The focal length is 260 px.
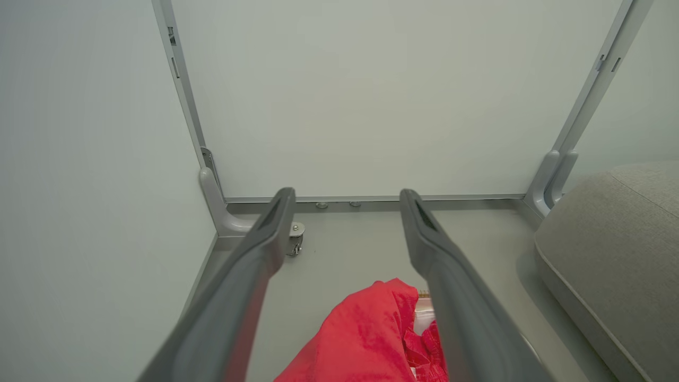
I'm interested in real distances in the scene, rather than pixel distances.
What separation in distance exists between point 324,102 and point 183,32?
12.31 inches

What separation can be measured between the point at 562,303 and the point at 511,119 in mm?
449

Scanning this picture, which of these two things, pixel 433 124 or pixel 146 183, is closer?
pixel 146 183

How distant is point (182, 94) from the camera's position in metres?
0.462

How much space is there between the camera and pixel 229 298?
0.062 m

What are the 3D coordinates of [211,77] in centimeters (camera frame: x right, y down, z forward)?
(-27.8, -22.6, 54.7)

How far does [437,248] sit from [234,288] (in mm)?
59

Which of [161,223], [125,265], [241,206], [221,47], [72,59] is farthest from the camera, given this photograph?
[241,206]

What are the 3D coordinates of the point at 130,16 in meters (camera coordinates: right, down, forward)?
(-0.277, -0.219, 0.321)

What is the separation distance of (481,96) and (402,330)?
0.555m

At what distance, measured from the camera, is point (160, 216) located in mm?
399

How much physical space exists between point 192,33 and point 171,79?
14.3 cm

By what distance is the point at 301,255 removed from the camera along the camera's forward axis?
68.1 centimetres

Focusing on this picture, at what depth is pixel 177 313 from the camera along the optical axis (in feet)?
1.455

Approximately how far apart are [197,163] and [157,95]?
0.542 ft

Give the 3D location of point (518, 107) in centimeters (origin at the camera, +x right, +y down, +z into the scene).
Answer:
(45.6, -19.3, 65.0)

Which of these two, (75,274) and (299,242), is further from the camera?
(299,242)

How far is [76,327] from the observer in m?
0.247

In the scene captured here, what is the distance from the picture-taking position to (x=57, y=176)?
231 millimetres

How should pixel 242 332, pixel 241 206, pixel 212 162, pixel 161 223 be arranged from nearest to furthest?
1. pixel 242 332
2. pixel 161 223
3. pixel 212 162
4. pixel 241 206

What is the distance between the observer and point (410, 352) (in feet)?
1.308

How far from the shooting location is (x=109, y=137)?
0.296 meters

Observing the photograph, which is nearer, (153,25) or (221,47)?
(153,25)
